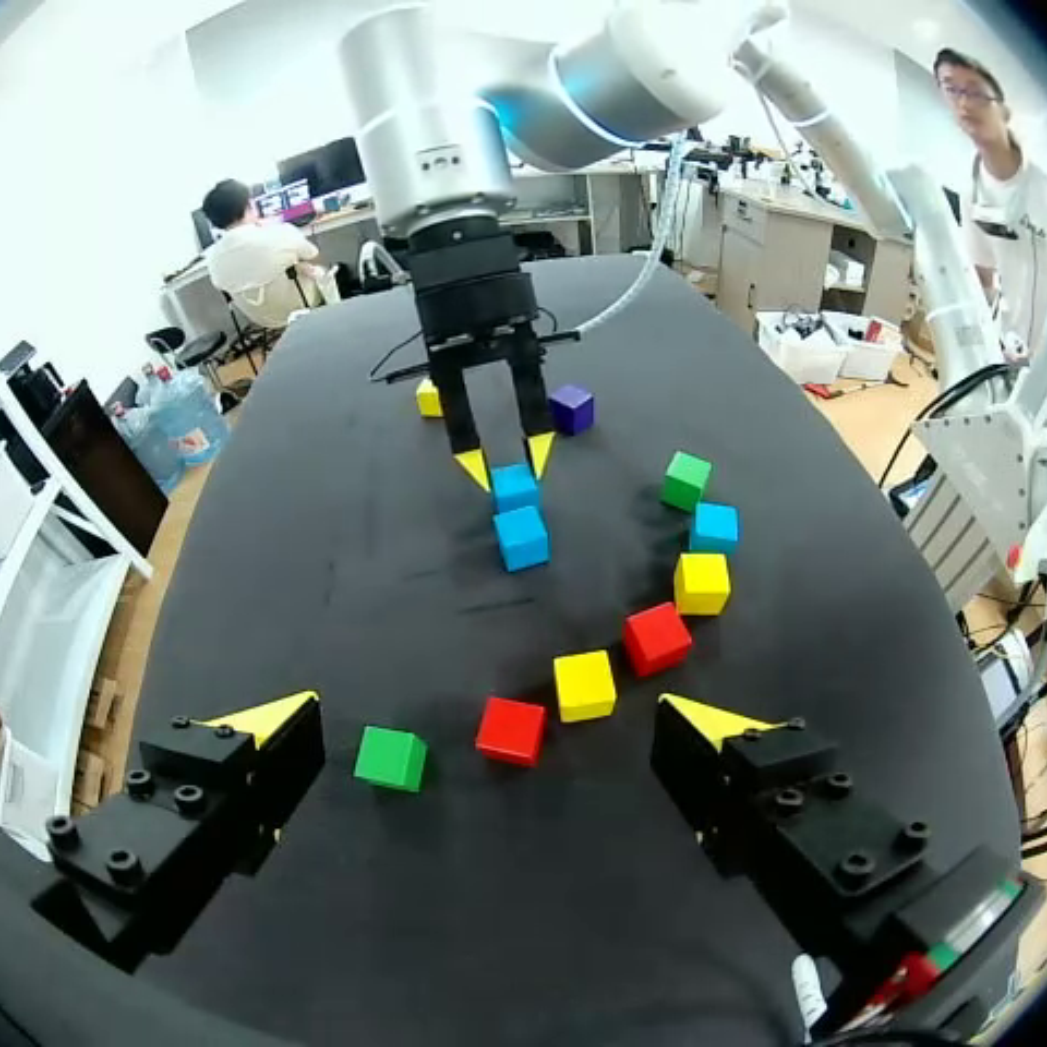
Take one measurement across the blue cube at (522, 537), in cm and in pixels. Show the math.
True size ≈ 3.9 cm
Endpoints: (515, 511), (530, 566)
Size in the image = sqrt((530 - 515)^2 + (566 - 511)^2) = 57 px
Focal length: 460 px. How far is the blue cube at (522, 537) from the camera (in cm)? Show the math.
Distance = focal length * true size / size in the image = 460 * 3.9 / 57 = 31.5 cm
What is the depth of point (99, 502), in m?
1.274
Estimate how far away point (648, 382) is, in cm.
44.8
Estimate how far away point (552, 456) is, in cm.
39.3
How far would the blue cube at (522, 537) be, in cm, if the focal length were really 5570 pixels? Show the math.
Distance = focal length * true size / size in the image = 5570 * 3.9 / 57 = 381.1 cm
